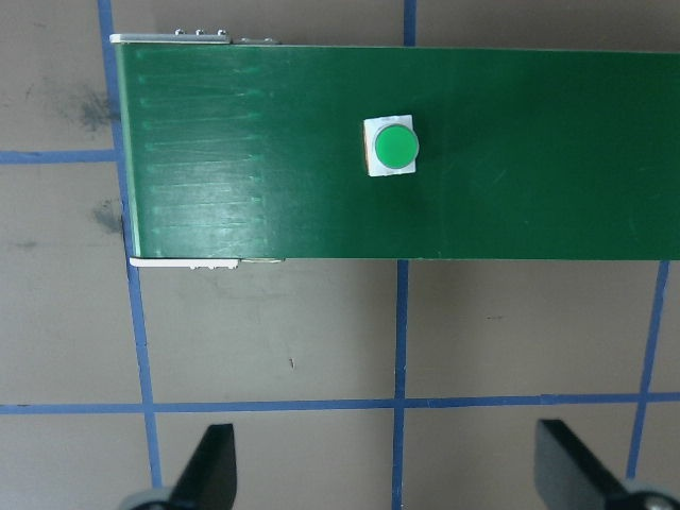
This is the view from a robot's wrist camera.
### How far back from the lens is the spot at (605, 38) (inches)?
approximately 15.9 inches

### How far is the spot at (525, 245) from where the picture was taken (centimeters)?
approximately 37.1 centimeters

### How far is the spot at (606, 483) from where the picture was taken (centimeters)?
approximately 11.0 centimeters

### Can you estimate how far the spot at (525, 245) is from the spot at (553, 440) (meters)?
approximately 0.258 meters

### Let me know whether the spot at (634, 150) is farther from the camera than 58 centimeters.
no

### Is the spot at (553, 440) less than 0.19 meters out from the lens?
yes

